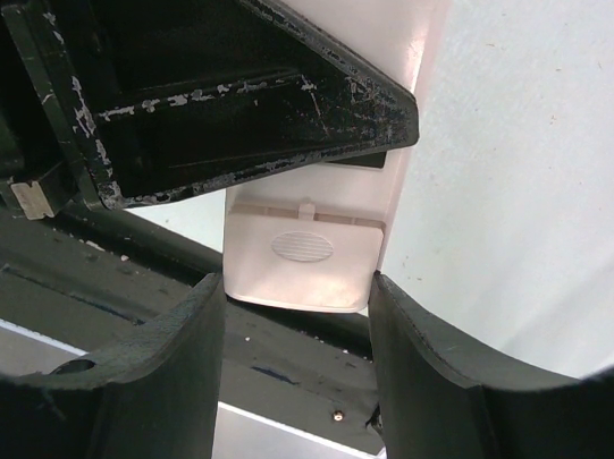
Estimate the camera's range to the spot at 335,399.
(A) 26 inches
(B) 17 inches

(B)

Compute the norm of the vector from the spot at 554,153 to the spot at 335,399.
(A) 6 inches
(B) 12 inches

(B)

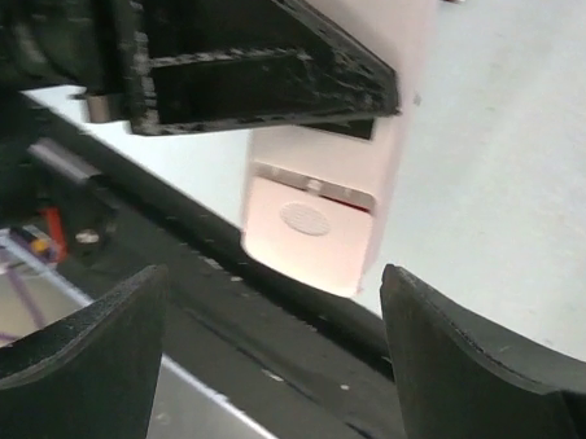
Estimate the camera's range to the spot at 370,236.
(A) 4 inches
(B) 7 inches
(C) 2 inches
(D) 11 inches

(B)

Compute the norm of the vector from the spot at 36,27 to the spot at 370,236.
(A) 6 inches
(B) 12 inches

(A)

